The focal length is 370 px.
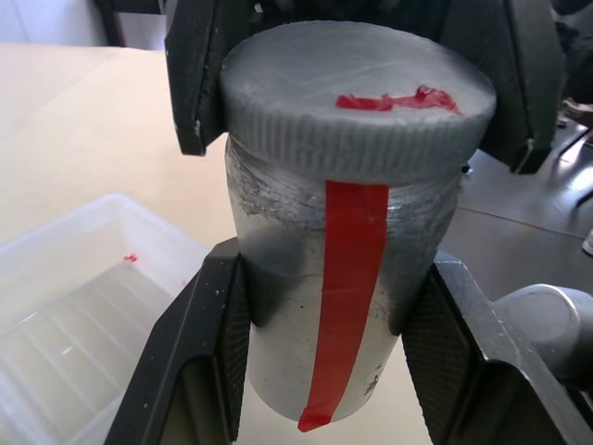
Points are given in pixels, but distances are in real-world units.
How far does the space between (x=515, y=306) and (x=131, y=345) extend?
1.095 ft

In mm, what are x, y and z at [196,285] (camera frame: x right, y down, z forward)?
(-19, 12, 71)

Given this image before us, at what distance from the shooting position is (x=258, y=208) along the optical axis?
63 mm

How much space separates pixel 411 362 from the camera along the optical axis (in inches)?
3.21

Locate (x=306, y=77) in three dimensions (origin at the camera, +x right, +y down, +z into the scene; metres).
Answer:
(0.002, -0.024, 0.059)

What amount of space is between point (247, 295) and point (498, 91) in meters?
0.063

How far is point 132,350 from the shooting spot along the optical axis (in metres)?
0.180

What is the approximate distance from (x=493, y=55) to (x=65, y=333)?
0.214m

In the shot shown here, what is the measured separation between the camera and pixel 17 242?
18.1 cm

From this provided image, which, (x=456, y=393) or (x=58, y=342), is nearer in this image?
(x=456, y=393)

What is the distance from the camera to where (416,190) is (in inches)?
2.25

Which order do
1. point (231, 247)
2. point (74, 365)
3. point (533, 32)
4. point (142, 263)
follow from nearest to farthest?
point (533, 32)
point (231, 247)
point (74, 365)
point (142, 263)

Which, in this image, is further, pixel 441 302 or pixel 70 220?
pixel 70 220

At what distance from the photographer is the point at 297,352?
0.080 meters

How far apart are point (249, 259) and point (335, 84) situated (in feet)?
0.119

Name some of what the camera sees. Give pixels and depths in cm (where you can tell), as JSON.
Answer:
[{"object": "clear box", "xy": [75, 306]}, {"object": "silvery-grey jar", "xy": [277, 352], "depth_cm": 8.4}]

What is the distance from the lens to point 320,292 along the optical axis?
0.216 ft

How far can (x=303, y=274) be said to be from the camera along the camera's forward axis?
2.54 inches
